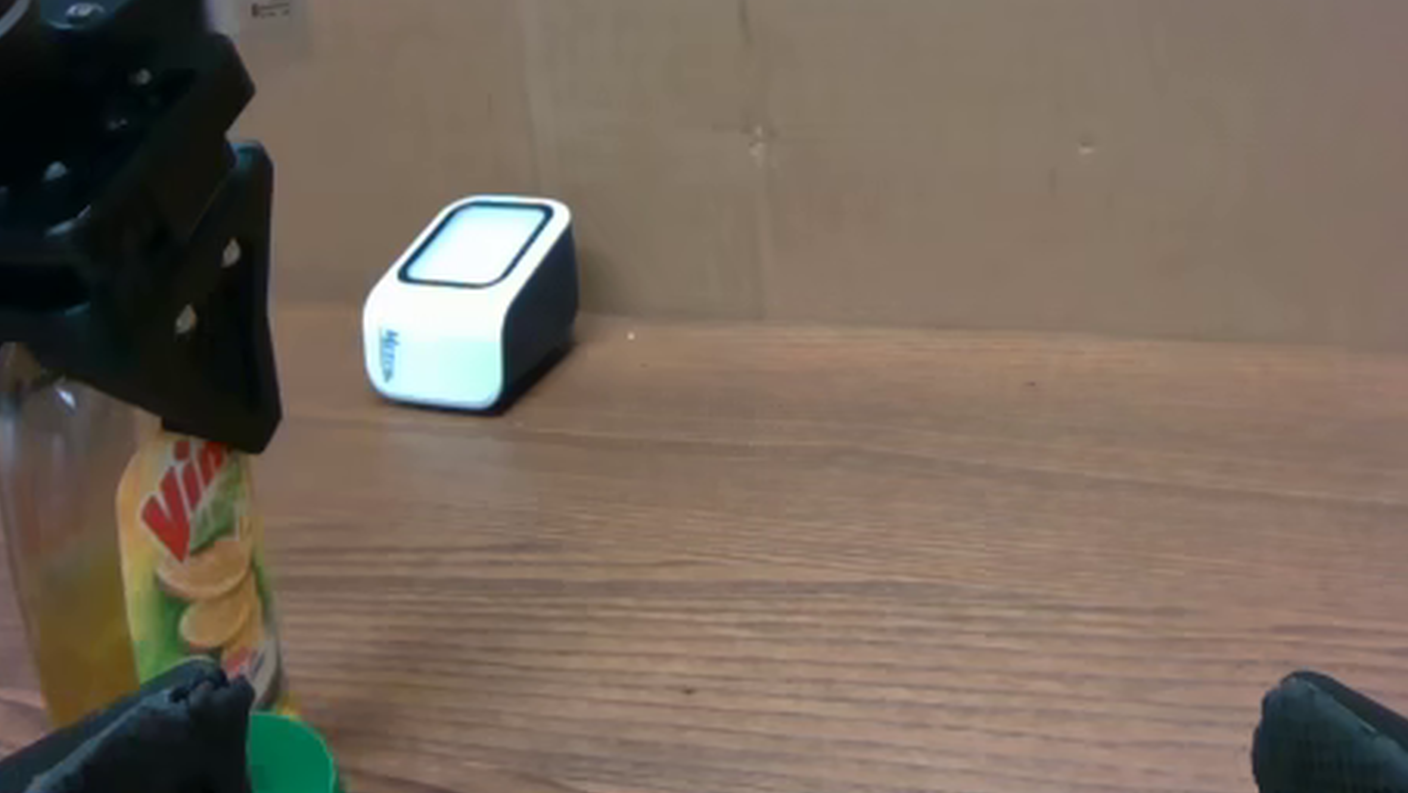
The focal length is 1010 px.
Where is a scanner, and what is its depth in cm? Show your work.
Position in the image: (467, 303)
Edges: (365, 304), (579, 304)
Size in the image = 579 - 365 = 214 px
Physical size ≈ 12.3 cm
Depth = focal length · physical size / size in the image = 1010 · 12.3 / 214 = 58.1 cm
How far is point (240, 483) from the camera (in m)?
0.261
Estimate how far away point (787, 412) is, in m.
0.543
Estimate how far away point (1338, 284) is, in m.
0.570
